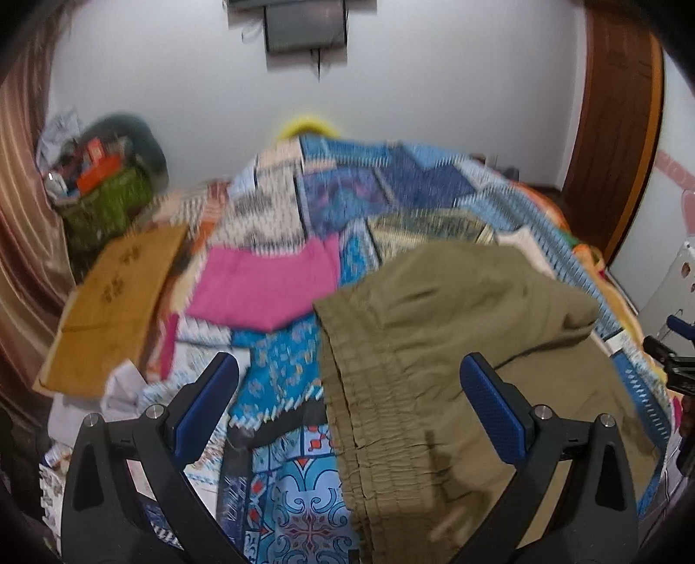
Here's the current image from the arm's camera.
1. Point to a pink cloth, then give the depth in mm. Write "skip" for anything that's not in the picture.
(269, 286), 410 mm
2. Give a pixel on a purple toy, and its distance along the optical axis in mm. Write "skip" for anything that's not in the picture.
skip
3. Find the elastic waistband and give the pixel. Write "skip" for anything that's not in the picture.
(360, 411)
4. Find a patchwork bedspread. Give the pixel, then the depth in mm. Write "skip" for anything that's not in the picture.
(347, 195), 581 mm
